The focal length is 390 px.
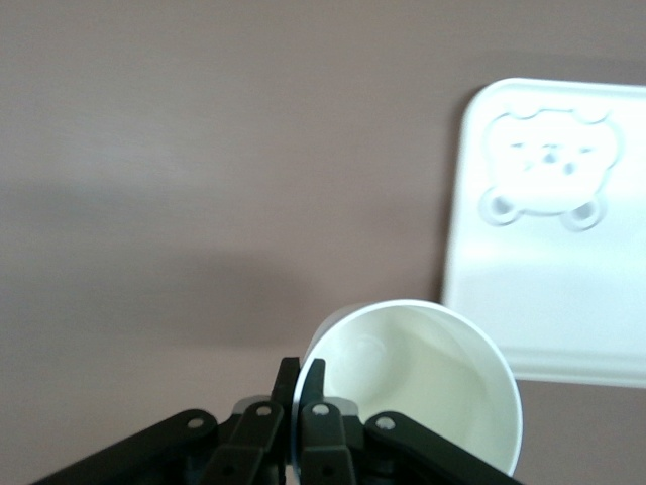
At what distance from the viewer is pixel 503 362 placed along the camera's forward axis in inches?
6.01

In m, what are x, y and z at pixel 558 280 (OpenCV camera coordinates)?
(0.179, 0.026, 0.298)

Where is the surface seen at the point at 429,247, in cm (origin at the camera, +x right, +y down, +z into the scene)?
(7.9, 0.0, 29.8)

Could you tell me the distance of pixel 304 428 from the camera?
10.9 cm

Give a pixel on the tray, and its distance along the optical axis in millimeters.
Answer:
(564, 303), 301 millimeters

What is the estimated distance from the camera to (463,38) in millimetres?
277

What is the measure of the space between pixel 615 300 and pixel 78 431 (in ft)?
1.460

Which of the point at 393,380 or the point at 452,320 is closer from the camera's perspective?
the point at 452,320

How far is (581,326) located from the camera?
0.303 m

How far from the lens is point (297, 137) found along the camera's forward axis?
0.287 m

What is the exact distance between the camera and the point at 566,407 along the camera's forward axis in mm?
316

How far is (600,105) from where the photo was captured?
0.280 meters

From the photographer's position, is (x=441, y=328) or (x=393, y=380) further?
(x=393, y=380)

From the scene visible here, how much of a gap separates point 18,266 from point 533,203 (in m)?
0.397

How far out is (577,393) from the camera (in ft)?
1.033

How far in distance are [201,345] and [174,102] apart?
185mm

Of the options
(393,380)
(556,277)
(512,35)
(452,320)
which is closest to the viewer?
(452,320)

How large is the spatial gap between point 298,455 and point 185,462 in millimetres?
33
